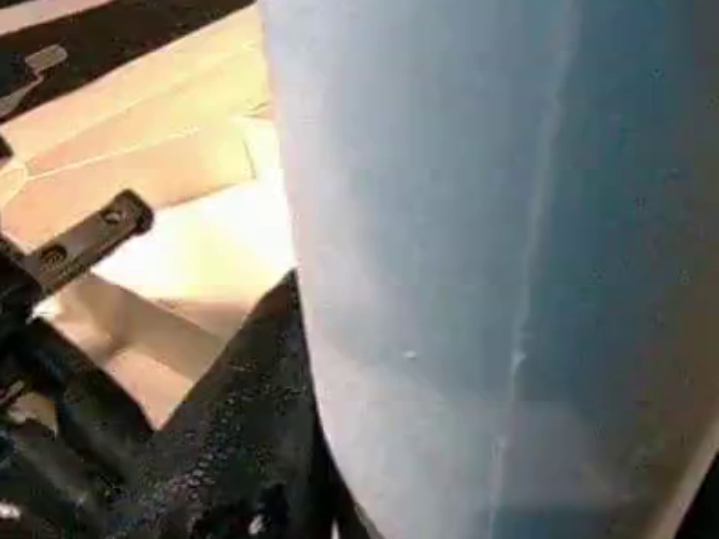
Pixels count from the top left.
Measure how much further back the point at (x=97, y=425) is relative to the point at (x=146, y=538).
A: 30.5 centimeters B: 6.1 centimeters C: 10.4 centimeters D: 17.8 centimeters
D
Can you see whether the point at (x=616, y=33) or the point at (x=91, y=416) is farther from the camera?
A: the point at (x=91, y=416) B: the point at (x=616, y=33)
A
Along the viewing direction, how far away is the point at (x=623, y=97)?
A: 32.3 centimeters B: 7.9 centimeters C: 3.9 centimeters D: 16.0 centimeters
C
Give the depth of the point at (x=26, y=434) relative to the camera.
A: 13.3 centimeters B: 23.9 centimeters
B
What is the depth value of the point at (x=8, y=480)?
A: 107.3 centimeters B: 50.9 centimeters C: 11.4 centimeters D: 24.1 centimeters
D
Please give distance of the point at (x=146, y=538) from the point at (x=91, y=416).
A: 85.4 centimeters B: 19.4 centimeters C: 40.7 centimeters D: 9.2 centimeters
B
